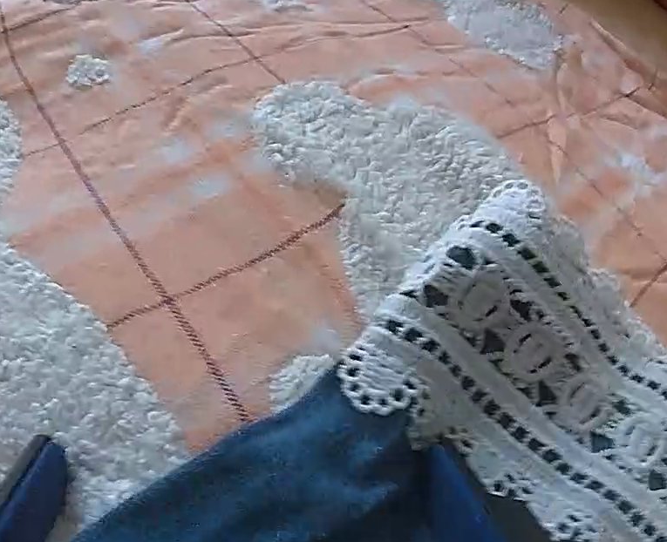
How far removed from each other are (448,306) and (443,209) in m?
0.054

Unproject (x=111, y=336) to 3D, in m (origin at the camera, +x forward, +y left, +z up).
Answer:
(0.117, 0.052, -0.015)

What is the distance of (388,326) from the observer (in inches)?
4.49

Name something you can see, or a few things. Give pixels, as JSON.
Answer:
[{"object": "white lace hem band", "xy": [581, 380]}]

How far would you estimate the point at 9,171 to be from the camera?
0.137m

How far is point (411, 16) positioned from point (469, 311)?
0.576 feet

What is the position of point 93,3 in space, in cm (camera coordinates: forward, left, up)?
(19.7, 9.9, 12.0)

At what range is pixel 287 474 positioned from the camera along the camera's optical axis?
0.295ft

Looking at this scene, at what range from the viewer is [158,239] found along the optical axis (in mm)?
135

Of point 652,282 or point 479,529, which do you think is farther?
point 652,282

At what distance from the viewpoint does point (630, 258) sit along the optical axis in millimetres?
169

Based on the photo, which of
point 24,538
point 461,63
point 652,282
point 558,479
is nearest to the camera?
point 24,538

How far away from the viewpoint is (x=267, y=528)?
84mm

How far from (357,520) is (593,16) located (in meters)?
0.353

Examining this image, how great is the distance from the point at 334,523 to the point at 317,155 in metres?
0.111

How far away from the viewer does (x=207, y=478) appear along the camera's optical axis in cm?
8.8

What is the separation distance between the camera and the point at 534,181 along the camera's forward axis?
0.179 m

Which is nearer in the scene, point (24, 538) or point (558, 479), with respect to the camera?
point (24, 538)
